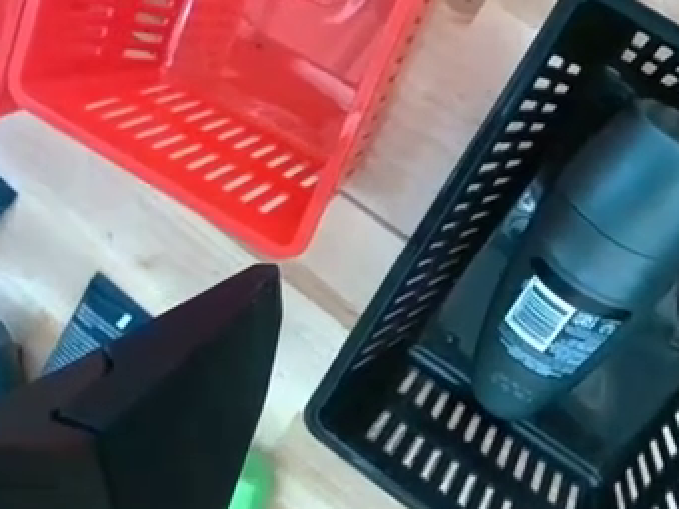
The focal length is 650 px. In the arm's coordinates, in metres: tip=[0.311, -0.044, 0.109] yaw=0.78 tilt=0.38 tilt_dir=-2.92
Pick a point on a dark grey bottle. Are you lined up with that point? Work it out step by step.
Dark grey bottle: at (618, 232)
Where the gripper would land: (561, 211)
Error right in the picture ≈ 0.016 m
Error up in the picture ≈ -0.004 m
Picture right, in the arm's axes = (cos(yaw), sin(yaw)) = (cos(0.78), sin(0.78)) = (0.711, 0.703)
Picture up, in the arm's axes = (-sin(yaw), cos(yaw)) = (-0.703, 0.711)
Move = error right * picture right + error up * picture up = 0.016 * (0.711, 0.703) + (-0.004) * (-0.703, 0.711) = (0.014, 0.008) m
Target = tip + move = (0.311, -0.044) + (0.014, 0.008) = (0.325, -0.036) m
Length of the move = sqrt(0.014^2 + 0.008^2) = 0.016 m
Lined up (within 0.02 m)? 0.016 < 0.02, so yes
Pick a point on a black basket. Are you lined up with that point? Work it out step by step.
Black basket: at (498, 482)
Where the gripper would land: (561, 211)
Error right in the picture ≈ -0.018 m
Error up in the picture ≈ -0.093 m
Picture right, in the arm's axes = (cos(yaw), sin(yaw)) = (cos(0.78), sin(0.78)) = (0.711, 0.703)
Picture up, in the arm's axes = (-sin(yaw), cos(yaw)) = (-0.703, 0.711)
Move = error right * picture right + error up * picture up = -0.018 * (0.711, 0.703) + (-0.093) * (-0.703, 0.711) = (0.053, -0.079) m
Target = tip + move = (0.311, -0.044) + (0.053, -0.079) = (0.364, -0.123) m
Length of the move = sqrt(0.053^2 + (-0.079)^2) = 0.095 m
Lined up (within 0.02 m)? 0.095 >= 0.02, so no
